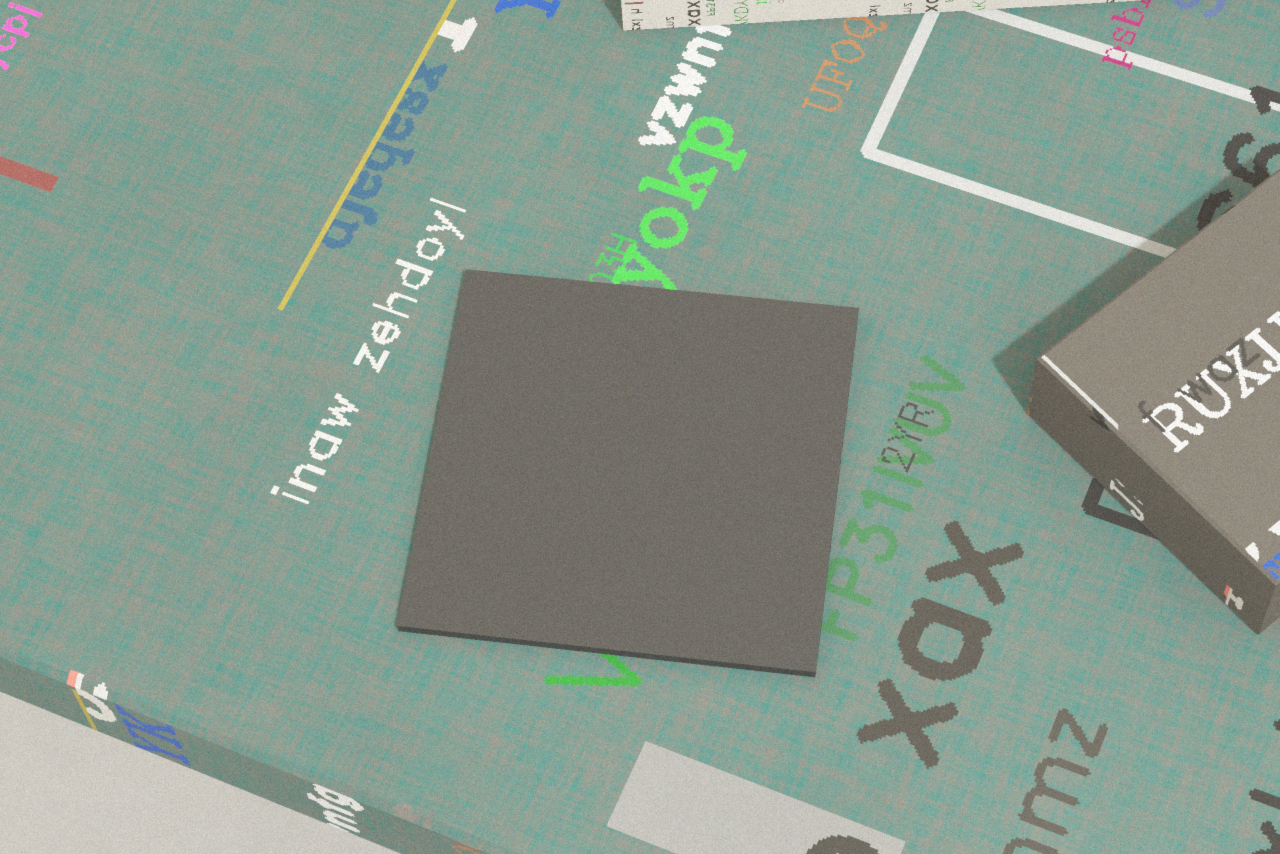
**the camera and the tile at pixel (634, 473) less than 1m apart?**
yes

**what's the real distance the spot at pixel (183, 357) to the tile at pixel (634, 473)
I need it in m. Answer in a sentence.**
Measured point to point, the spot at pixel (183, 357) and the tile at pixel (634, 473) are 0.114m apart.

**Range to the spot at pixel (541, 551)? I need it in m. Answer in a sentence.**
From the viewpoint of this photo, the spot at pixel (541, 551) is 0.671m away.

